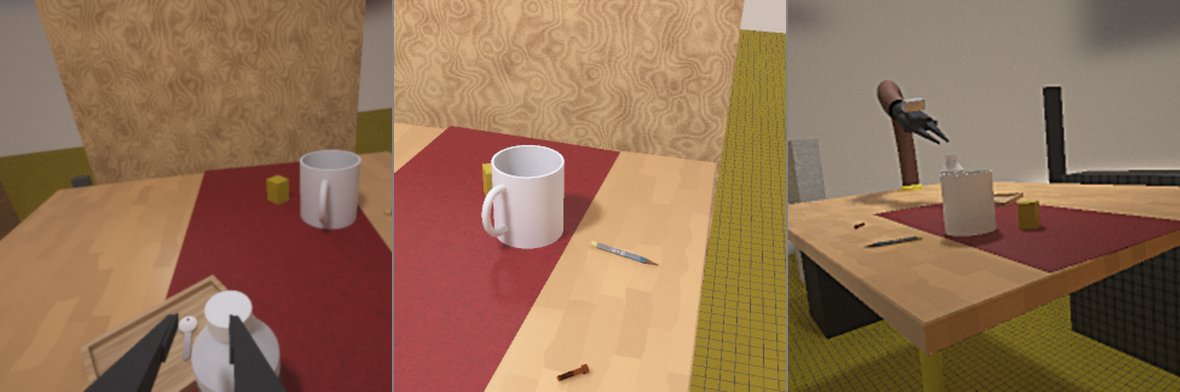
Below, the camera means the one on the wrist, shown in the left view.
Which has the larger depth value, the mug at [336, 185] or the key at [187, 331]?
the mug

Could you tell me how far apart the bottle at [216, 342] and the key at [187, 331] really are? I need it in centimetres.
15.6 centimetres

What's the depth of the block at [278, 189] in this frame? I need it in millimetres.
548 millimetres

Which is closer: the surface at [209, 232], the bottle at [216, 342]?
the bottle at [216, 342]

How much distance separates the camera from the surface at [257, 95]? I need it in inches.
35.1 inches

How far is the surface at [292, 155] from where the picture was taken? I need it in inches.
38.0 inches

